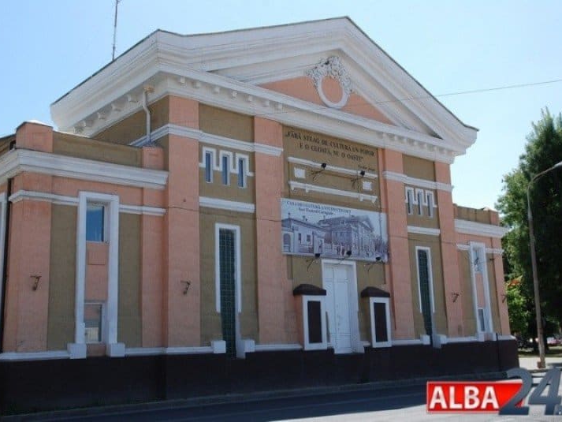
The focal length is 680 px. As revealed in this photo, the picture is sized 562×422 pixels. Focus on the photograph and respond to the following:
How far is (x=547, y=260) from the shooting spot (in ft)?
124

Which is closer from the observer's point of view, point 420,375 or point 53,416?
point 53,416

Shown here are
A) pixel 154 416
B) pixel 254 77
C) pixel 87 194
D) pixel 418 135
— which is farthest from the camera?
pixel 418 135

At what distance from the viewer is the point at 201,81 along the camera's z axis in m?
21.2

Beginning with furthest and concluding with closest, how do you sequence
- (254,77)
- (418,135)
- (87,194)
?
(418,135), (254,77), (87,194)

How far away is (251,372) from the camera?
20.8 meters

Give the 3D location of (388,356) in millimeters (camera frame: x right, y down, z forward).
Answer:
(3975, 5408, 25123)

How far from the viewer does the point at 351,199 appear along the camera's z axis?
25.6 m

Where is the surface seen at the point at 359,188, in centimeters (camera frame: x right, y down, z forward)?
(303, -85, 2606)

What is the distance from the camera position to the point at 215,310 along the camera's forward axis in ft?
67.8

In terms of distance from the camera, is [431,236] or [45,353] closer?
[45,353]

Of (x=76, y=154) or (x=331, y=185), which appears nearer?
(x=76, y=154)

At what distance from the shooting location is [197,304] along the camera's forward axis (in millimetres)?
20052

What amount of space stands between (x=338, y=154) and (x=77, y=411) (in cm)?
1359

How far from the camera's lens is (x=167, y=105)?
68.2ft

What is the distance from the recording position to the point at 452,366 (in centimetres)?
2769

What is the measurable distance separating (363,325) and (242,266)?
589 cm

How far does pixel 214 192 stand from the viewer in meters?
21.6

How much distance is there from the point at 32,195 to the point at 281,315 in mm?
8887

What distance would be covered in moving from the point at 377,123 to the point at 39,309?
591 inches

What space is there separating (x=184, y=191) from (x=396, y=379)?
11006 millimetres

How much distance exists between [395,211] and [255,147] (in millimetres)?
7183

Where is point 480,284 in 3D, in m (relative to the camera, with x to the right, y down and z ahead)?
(9.04, 3.32, 30.79)
